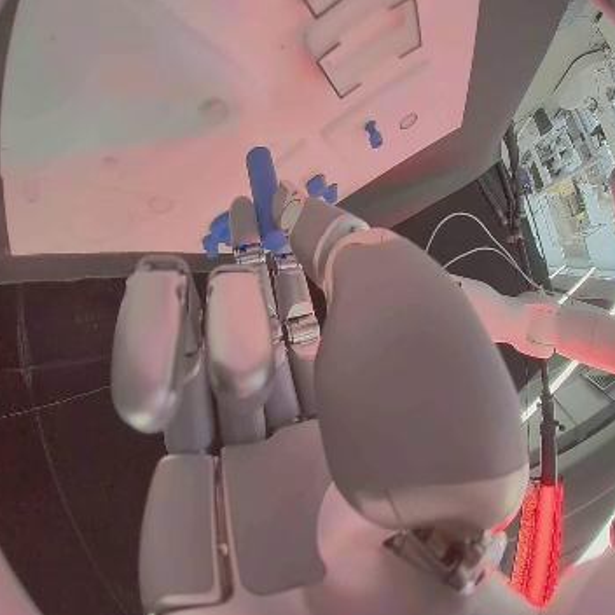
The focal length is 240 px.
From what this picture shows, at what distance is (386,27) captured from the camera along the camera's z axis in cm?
9.2

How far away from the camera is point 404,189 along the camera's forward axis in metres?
0.413

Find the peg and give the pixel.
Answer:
(259, 179)

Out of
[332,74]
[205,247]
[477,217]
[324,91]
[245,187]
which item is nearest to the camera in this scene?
[332,74]

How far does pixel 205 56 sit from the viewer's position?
3.80 inches

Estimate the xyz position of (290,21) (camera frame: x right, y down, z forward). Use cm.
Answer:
(-1.5, -12.8, 9.4)

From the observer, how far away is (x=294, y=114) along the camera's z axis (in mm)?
163

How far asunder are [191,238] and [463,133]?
421mm

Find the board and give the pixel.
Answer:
(140, 70)

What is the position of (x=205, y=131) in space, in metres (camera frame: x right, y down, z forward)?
(-0.079, -0.100, 0.146)

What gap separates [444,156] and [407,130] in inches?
6.82

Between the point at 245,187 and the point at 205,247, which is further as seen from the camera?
the point at 205,247

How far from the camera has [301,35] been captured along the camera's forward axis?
0.340 feet

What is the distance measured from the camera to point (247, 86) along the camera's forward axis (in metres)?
0.126

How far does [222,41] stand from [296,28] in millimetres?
43

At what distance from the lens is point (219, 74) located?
0.362 feet

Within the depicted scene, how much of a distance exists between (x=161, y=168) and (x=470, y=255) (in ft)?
2.484

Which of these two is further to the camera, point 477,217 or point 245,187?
point 477,217

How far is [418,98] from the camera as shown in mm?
178
